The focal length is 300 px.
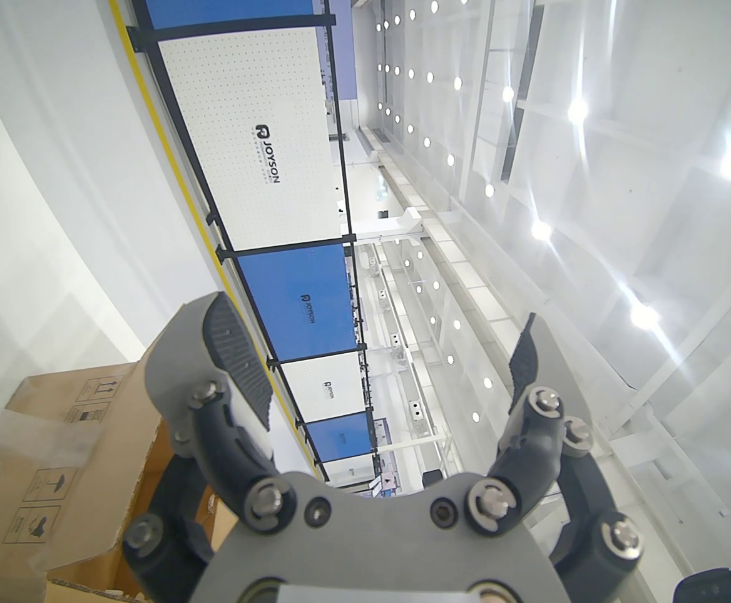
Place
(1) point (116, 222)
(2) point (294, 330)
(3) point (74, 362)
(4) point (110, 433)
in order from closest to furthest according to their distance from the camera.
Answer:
(4) point (110, 433) < (3) point (74, 362) < (1) point (116, 222) < (2) point (294, 330)

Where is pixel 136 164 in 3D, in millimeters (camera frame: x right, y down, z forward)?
(-1299, -773, 1673)

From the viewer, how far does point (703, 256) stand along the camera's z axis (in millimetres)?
2167

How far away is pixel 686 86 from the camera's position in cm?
198.2

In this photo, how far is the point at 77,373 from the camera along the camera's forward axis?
377mm

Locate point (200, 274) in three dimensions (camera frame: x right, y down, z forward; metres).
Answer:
(-1.255, -0.205, 2.299)

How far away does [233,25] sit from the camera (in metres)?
1.751

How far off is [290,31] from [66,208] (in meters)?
1.631

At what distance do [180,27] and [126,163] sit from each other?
937mm

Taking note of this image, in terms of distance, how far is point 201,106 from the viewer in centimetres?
199.9

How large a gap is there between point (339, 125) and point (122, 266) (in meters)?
1.728

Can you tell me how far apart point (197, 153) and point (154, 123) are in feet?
1.076

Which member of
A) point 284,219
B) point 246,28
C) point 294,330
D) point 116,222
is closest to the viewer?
point 116,222

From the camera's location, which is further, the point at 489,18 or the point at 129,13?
the point at 489,18

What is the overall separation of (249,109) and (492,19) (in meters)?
3.697

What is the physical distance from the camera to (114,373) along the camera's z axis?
373 millimetres

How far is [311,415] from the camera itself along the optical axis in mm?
4520

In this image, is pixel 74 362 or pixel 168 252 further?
pixel 168 252

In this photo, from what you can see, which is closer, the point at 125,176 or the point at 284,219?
the point at 125,176

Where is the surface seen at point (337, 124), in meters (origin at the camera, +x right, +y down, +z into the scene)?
(-0.218, -1.336, 2.244)

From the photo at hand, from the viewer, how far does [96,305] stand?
20.83 inches

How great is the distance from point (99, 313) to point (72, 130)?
130.0cm

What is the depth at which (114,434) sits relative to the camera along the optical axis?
12.71 inches
